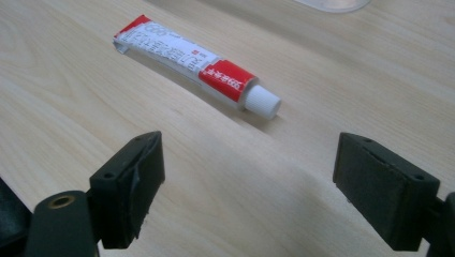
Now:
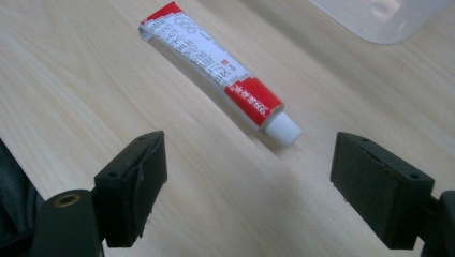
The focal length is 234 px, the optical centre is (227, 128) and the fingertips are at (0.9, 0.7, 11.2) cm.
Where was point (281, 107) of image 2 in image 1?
[255, 80]
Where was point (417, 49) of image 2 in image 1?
[380, 11]
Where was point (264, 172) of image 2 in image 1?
[252, 149]
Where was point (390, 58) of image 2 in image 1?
[355, 23]
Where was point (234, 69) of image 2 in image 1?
[205, 56]
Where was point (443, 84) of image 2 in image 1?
[412, 36]
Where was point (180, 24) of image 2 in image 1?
[151, 30]
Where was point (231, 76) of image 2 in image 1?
[202, 62]
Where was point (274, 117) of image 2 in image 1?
[249, 90]
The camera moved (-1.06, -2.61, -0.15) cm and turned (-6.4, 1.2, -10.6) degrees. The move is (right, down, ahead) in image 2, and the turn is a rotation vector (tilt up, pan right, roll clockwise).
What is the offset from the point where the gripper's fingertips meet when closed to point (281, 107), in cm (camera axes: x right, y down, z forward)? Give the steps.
Match in image 1: (255, 80)
Lens distortion: small
Corrected for the turn = (255, 80) rotated by (6.4, -1.2, 10.6) degrees = (262, 58)
Shift in y = 58 - 107 = -49 px
Pixels from centre = 58 - 128 = -70 px
Depth = (focal length · move down - pixels from centre · move ahead) / shift = (234 · (-2.61) - (-70) · (-0.15)) / (-49) = (-610.74 - 10.5) / (-49) = -621.24 / (-49) = 12.7 cm
Right of the camera = (x - centre x) · depth / focal length = (281 - 227) · 12.7 / 234 = 2.9 cm
Down from the camera = (y - centre y) · depth / focal length = (107 - 128) · 12.7 / 234 = -1.1 cm
Offset = (right, down, depth) - fingertips = (2.9, -1.1, 12.7) - (0.9, 0.7, 11.2) = (2.0, -1.8, 1.5) cm
Would closing now pinch that exact spot? no
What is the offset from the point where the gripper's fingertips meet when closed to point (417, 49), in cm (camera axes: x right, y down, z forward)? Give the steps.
Match in image 1: (380, 11)
Lens distortion: small
Corrected for the turn = (380, 11) rotated by (6.4, -1.2, 10.6) degrees = (404, 10)
Shift in y = 10 - 49 = -39 px
Pixels from centre = 10 - 128 = -118 px
Depth = (focal length · move down - pixels from centre · move ahead) / shift = (234 · (-2.61) - (-118) · (-0.15)) / (-39) = (-610.74 - 17.7) / (-39) = -628.44 / (-39) = 16.1 cm
Right of the camera ≈ 13.3 cm
Down from the camera ≈ -5.5 cm
Offset = (right, down, depth) - fingertips = (13.3, -5.5, 16.1) - (0.9, 0.7, 11.2) = (12.4, -6.2, 4.9) cm
Would closing now pinch that exact spot? no
